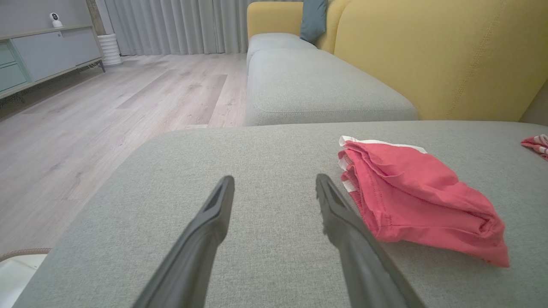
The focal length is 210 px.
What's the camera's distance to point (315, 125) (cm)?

47.7

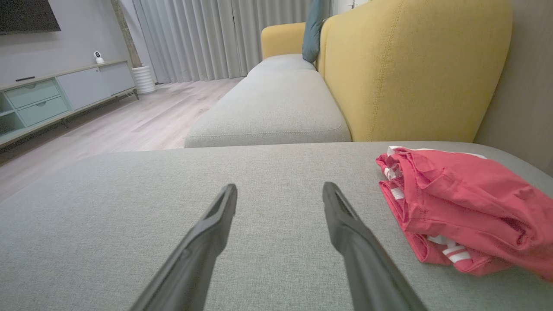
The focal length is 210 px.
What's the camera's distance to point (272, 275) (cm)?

22.7

